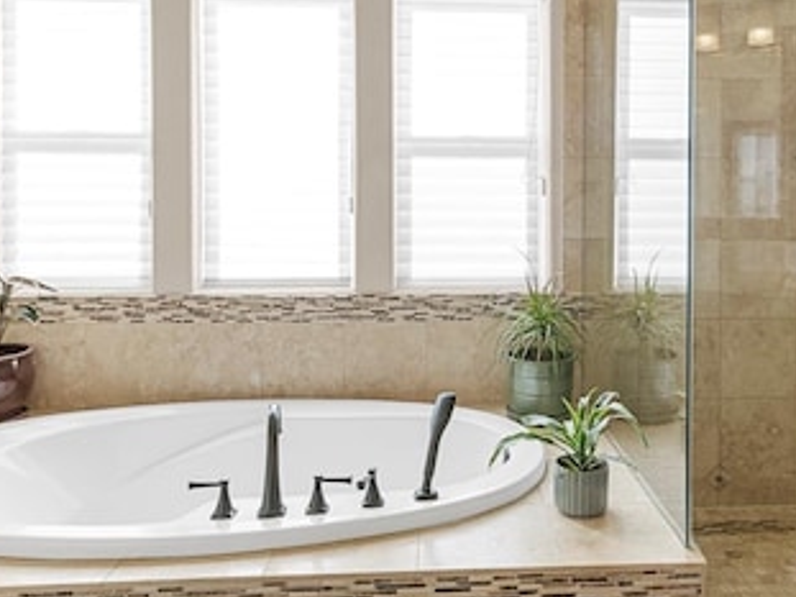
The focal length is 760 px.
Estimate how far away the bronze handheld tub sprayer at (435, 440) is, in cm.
194.7
